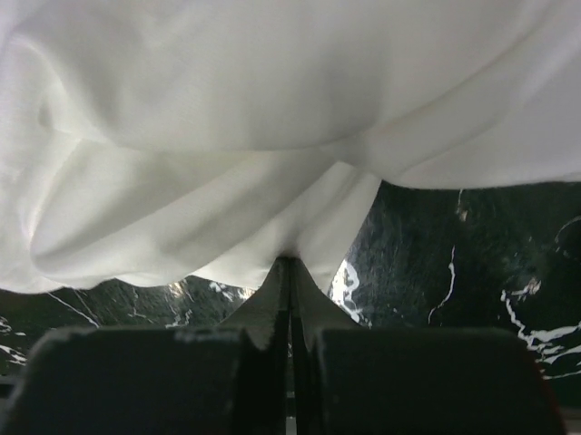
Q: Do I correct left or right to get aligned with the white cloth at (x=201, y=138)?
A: Left
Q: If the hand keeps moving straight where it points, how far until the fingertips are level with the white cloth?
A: 0.8 cm
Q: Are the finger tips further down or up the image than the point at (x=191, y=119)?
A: Down
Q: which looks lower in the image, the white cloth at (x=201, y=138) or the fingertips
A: The fingertips
